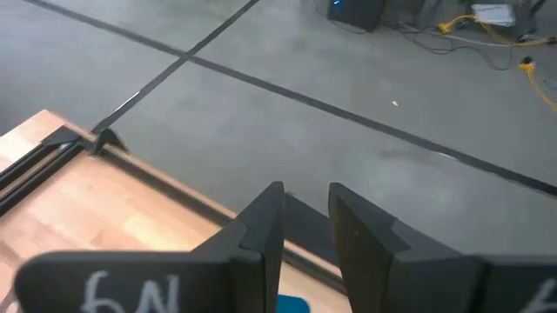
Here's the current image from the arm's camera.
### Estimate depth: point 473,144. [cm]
186.5 cm

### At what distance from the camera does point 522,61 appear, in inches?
95.7 in

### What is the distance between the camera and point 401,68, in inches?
92.3 in

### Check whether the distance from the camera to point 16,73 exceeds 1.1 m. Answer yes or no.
Yes

